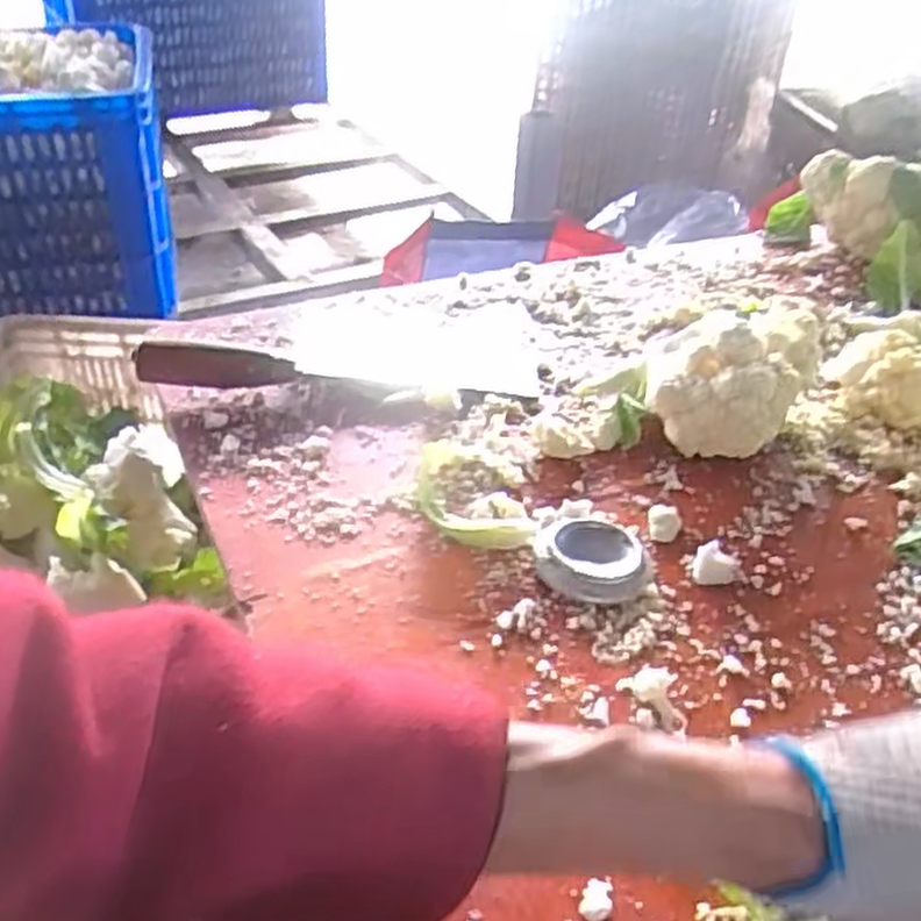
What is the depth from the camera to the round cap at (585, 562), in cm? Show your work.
Edge pixels: (534, 561), (650, 561)
Real span across the view ≈ 6.1 cm
Span in pixels = 650 - 534 = 116 px
Focal length ≈ 910 px
Depth = focal length × real span / span in pixels = 910 × 6.1 / 116 = 47.9 cm
